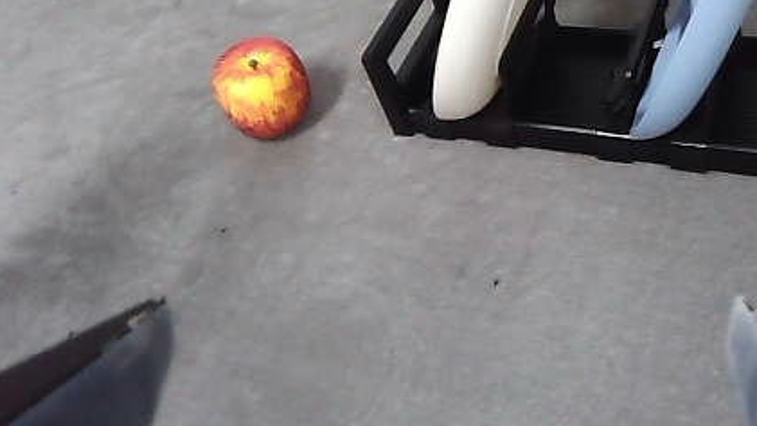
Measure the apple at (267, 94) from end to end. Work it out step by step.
Physical span ~ 7.4 cm
Edges: (235, 45), (290, 128)
Span in the image = sqrt((290 - 235)**2 + (128 - 45)**2) = 100 px
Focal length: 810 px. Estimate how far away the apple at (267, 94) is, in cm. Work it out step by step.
Depth = focal length * physical span / span in the image = 810 * 7.4 / 100 = 59.9 cm
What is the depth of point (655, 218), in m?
0.506
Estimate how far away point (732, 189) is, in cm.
50.6
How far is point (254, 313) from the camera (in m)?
0.531
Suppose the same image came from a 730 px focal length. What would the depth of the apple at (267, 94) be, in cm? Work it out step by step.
Depth = focal length * physical span / span in the image = 730 * 7.4 / 100 = 54.0 cm
